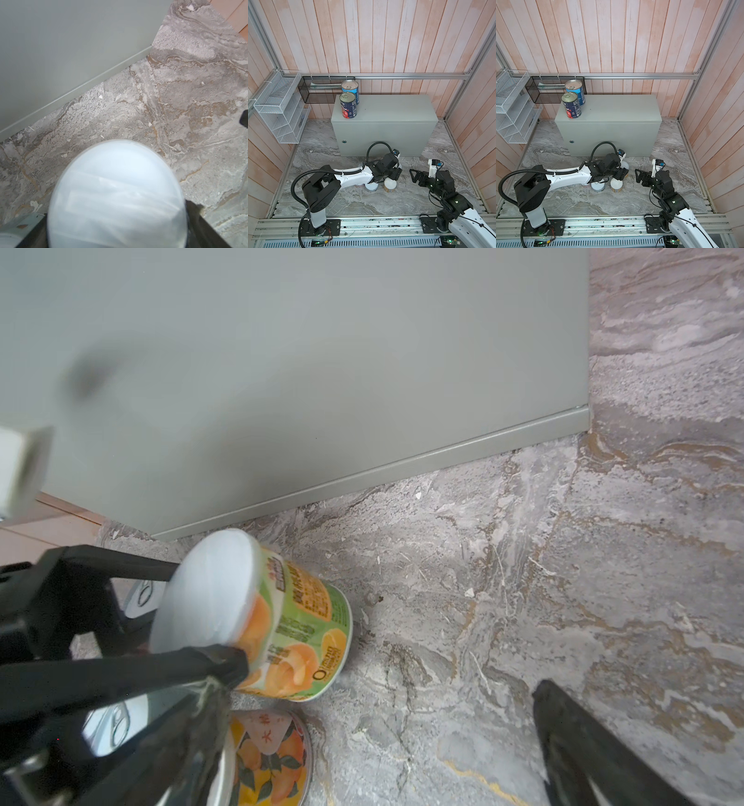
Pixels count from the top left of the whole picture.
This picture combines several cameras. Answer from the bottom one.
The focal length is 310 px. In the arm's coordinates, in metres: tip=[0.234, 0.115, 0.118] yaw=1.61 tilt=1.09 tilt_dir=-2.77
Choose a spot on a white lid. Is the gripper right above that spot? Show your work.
White lid: pixel (207, 590)
Spot straight below the gripper: (476, 705)
Gap right in the picture ≈ -0.097 m
Gap up in the picture ≈ 0.049 m
Picture right, in the arm's axes = (cos(yaw), sin(yaw)) = (cos(1.61), sin(1.61)) = (-0.039, 0.999)
Picture up, in the arm's axes = (-sin(yaw), cos(yaw)) = (-0.999, -0.039)
Move = gap right * picture right + gap up * picture up = -0.097 * (-0.039, 0.999) + 0.049 * (-0.999, -0.039) = (-0.045, -0.099) m
New position = tip + move = (0.234, 0.115) + (-0.045, -0.099) = (0.189, 0.016) m
Distance to move = sqrt((-0.045)^2 + (-0.099)^2) = 0.109 m
Lined up (within 0.02 m)? 0.109 >= 0.02, so no
